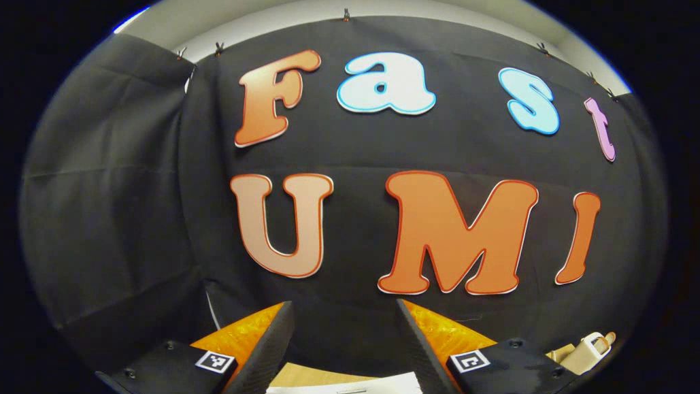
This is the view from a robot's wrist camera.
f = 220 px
1. hey which is further back, the spot at pixel (456, 283) or the spot at pixel (173, 171)
It's the spot at pixel (173, 171).
2. Determine whether the spot at pixel (359, 314) is located at a distance greater than 0.25 meters from the camera.
Yes.
3. Between the spot at pixel (488, 194) and the spot at pixel (256, 326), which is at greater depth?
The spot at pixel (488, 194) sits farther back.
4. Estimate how far the spot at pixel (173, 171) lies from the spot at pixel (488, 194) in the physical scene. Measure in m.
Somewhere around 0.934 meters.
5. Work out how far the spot at pixel (174, 312) is from the camera's viewpoint. Measure in m.
0.427 meters from the camera.
6. In this picture, how far from the camera is the spot at pixel (363, 366), in m?
Maybe 0.474 meters.
7. Kindly provide the distance between the spot at pixel (363, 366) and the spot at pixel (359, 314). Measure in m.
Around 0.253 meters, point to point.
